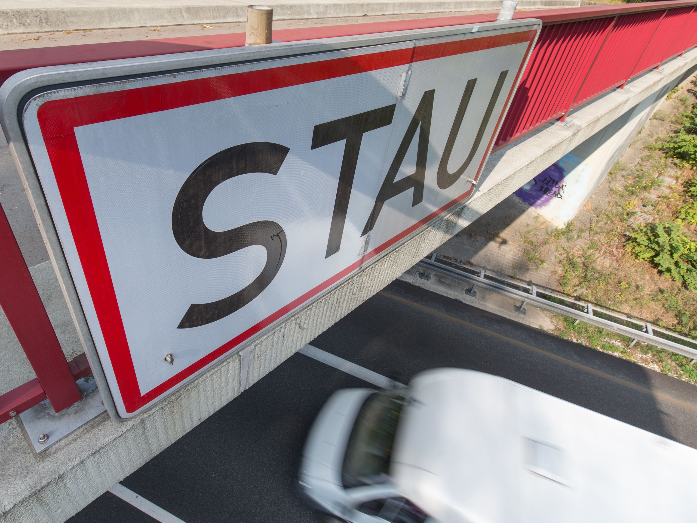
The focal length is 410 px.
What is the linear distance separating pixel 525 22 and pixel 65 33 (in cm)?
355

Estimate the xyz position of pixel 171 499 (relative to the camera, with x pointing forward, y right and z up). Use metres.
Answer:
(4.89, -2.11, -2.85)

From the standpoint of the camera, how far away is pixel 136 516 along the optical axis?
4714mm

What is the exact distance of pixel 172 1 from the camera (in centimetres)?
421

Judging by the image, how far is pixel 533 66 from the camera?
478cm

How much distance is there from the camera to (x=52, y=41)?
7.23ft

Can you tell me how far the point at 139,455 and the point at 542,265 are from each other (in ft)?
41.0

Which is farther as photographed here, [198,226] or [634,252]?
[634,252]

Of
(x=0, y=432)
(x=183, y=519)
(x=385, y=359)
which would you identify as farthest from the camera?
(x=385, y=359)

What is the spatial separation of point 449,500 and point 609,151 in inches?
487

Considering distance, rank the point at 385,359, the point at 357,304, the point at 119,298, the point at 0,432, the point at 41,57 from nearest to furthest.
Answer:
the point at 41,57
the point at 119,298
the point at 0,432
the point at 357,304
the point at 385,359

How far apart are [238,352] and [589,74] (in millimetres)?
7022

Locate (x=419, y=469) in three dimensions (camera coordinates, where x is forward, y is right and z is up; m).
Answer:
(3.81, 0.67, -1.95)

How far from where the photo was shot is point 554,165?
1288cm

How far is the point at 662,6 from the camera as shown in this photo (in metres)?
7.73

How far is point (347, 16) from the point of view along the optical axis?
5981 mm

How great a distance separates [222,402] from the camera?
286cm

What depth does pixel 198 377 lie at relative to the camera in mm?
2426

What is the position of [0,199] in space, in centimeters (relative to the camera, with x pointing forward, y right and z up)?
(455, -385, 68)

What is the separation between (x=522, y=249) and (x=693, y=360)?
5.35 m

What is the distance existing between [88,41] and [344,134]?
162cm

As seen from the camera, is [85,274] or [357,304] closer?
[85,274]

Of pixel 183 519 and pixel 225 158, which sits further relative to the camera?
pixel 183 519
